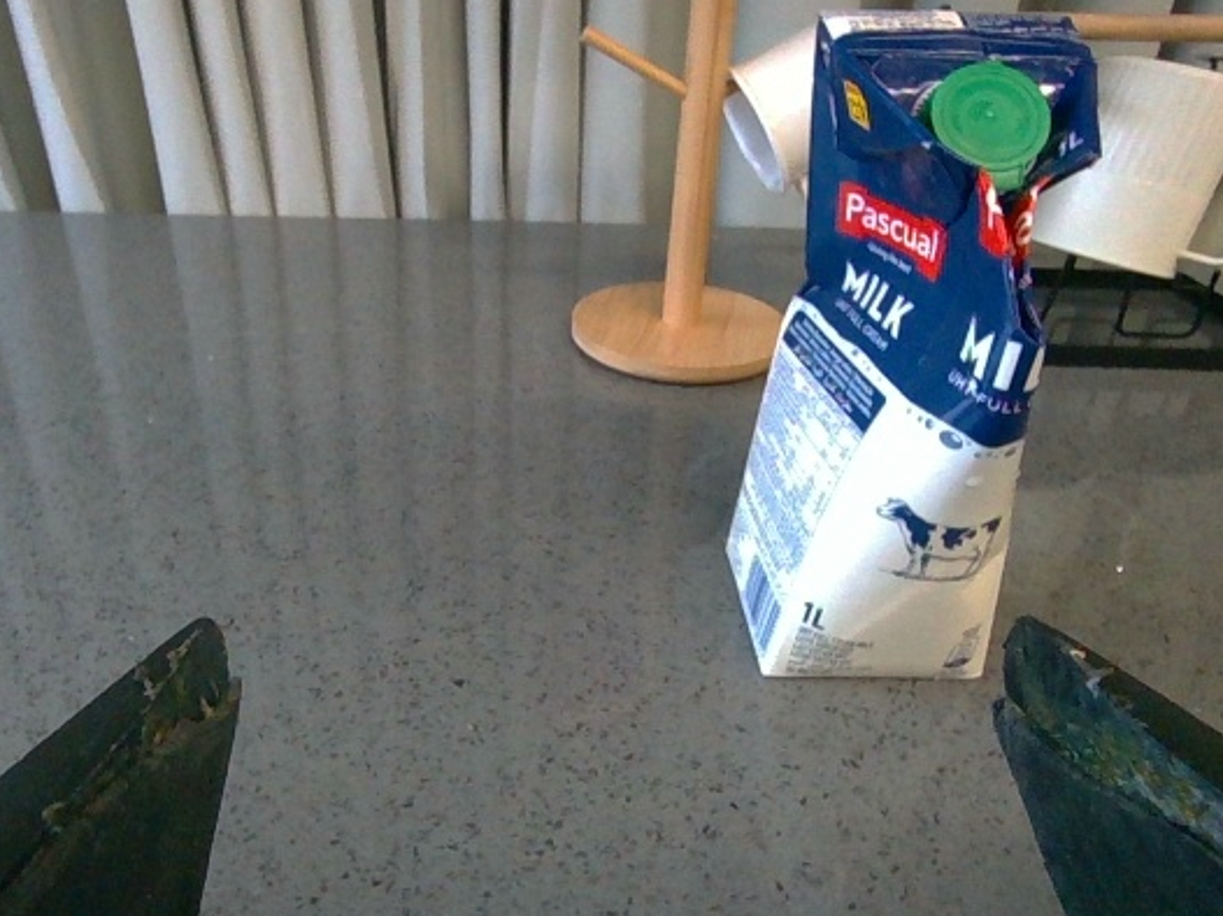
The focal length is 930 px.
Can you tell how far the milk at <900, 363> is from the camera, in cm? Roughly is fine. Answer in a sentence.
From the lens, the milk at <900, 363> is about 25 centimeters away.

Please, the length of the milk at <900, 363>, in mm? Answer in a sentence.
The longest side of the milk at <900, 363> is approximately 198 millimeters.

